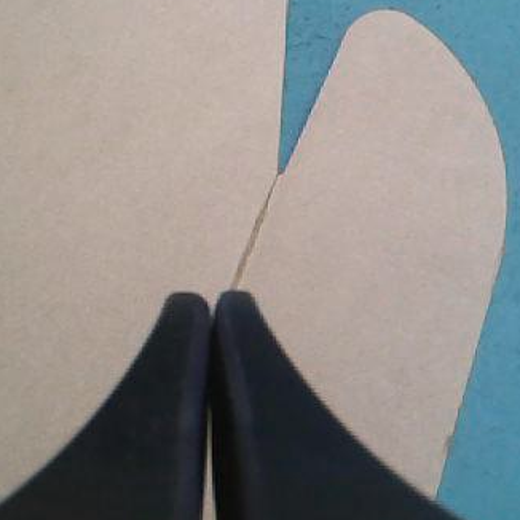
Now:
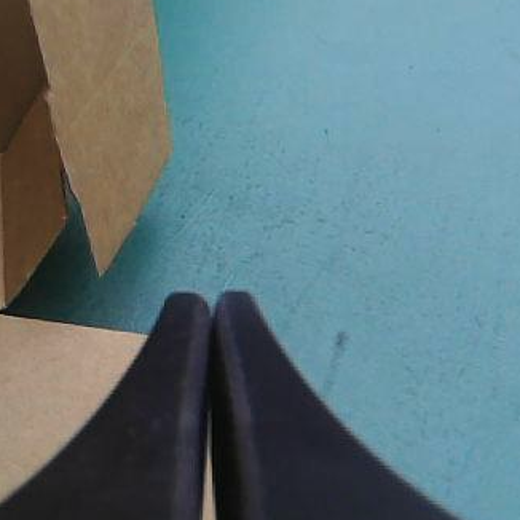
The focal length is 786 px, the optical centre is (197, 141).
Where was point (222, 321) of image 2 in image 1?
on the gripper
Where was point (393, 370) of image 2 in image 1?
[452, 221]
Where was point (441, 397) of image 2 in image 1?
[513, 252]
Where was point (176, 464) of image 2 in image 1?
on the gripper
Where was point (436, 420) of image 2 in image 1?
[506, 280]
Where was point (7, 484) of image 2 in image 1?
out of view
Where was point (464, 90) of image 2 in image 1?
out of view
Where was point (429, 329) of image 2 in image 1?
[502, 167]
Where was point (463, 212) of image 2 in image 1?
out of view
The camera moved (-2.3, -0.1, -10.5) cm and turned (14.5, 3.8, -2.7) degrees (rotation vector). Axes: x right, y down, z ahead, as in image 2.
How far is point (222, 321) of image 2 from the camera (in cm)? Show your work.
In image 1: it moves with the camera, so can't triangulate
Depth: about 10.7 cm
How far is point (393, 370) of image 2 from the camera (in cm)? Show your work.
In image 1: (452, 221)
Lens distortion: small
Corrected for the turn = (452, 221) rotated by (-14.5, -3.8, 2.7) degrees = (400, 440)
Shift in y = 440 - 370 = 70 px
Pixels from centre = 440 - 141 = 299 px
Depth = (focal length * move down - pixels from centre * move ahead) / shift = (786 * (-0.1) - 299 * (-10.5)) / 70 = (-78.6 - (-3139.5)) / 70 = 3060.9 / 70 = 43.7 cm
